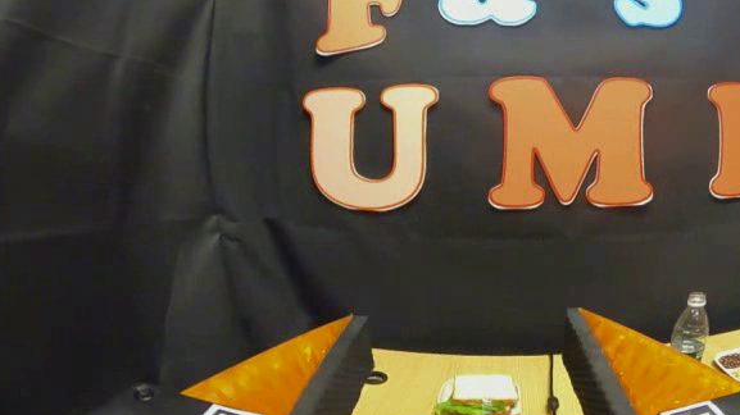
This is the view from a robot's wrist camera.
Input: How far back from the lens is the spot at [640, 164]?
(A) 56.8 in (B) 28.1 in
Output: (B) 28.1 in
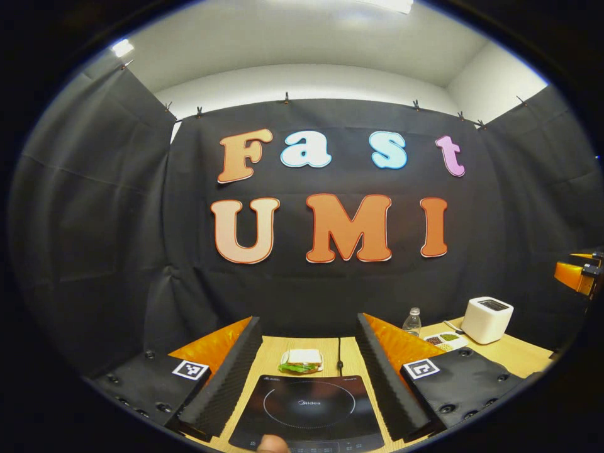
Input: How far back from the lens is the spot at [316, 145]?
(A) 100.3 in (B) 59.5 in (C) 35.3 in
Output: (C) 35.3 in
